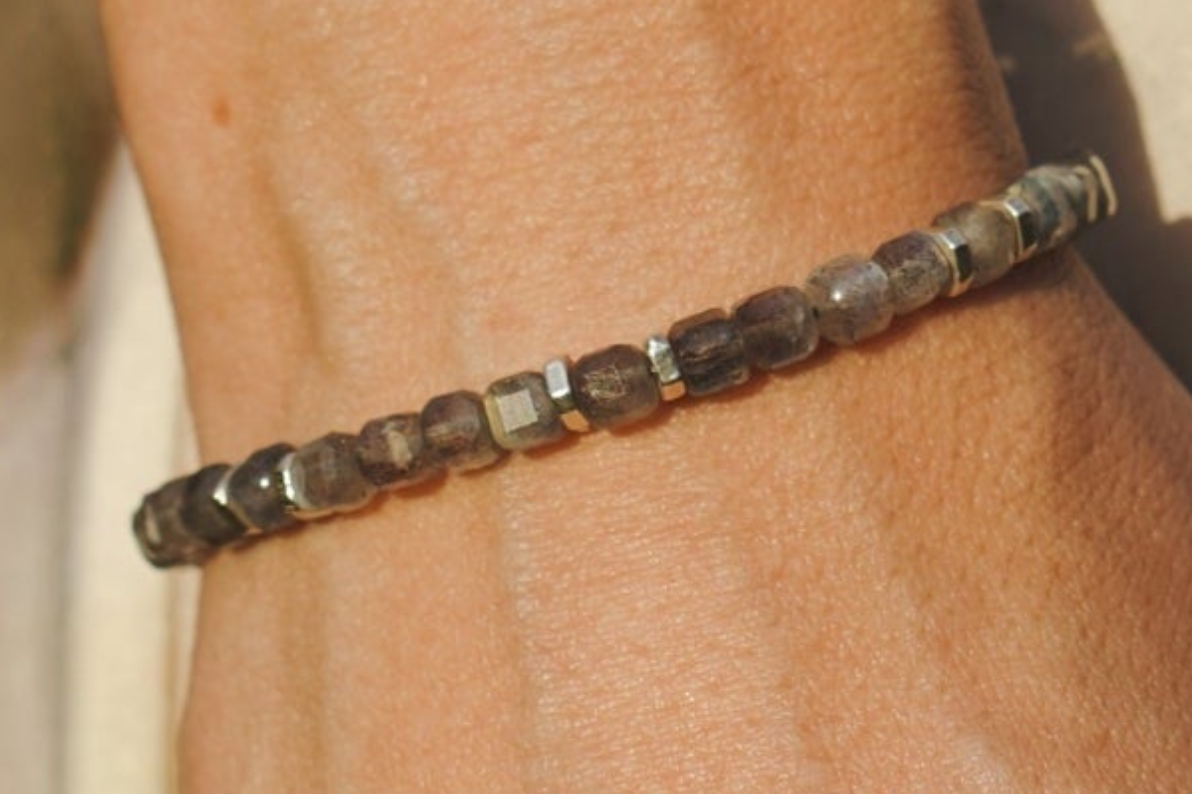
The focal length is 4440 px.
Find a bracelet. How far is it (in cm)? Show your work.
Position in the image: (623, 373)
Edges: (140, 542), (1113, 196)
Span in the image = √((1113 − 140)² + (542 − 196)²) = 1033 px
True span ≈ 6.6 cm
Depth = focal length × true span ÷ span in the image = 4440 × 6.6 ÷ 1033 = 28.4 cm
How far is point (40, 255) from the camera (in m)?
0.36
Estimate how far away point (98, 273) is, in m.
0.35
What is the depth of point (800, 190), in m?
0.28
